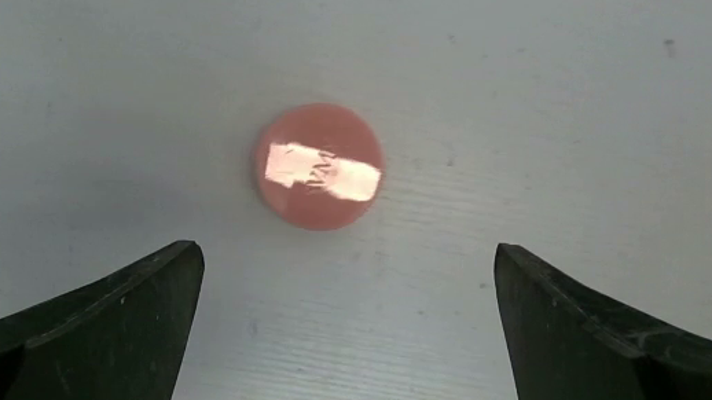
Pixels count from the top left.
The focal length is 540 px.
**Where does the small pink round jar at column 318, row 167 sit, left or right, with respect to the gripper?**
Left for the small pink round jar at column 318, row 167.

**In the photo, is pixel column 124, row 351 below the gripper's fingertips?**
Yes.

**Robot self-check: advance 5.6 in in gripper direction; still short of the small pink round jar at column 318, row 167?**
No.

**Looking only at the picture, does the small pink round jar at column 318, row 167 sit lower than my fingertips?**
No.

